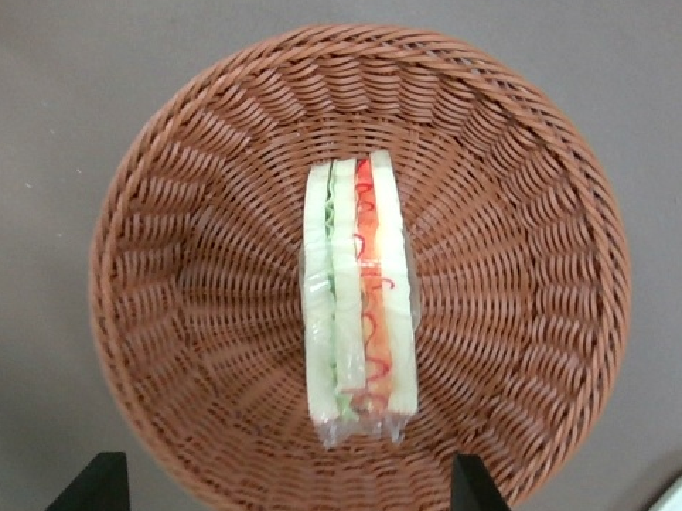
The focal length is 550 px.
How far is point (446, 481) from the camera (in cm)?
33.2
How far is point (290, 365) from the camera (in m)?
0.347
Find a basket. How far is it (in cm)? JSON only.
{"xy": [205, 292], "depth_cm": 34.4}
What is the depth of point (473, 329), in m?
0.335
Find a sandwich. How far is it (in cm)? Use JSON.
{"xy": [360, 302], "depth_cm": 24.0}
